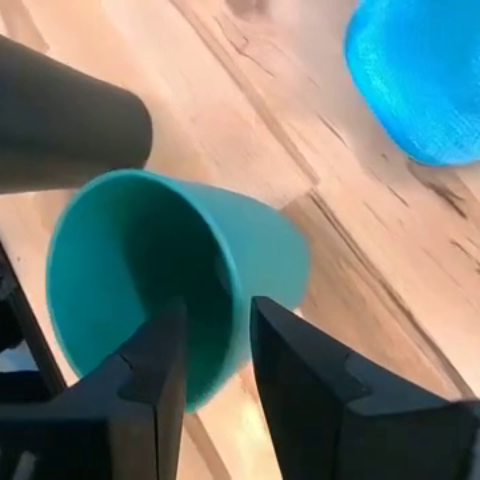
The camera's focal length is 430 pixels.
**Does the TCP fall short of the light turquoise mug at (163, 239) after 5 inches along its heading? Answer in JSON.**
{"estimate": false}

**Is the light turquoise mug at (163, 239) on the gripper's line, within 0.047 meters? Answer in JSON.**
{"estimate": true}

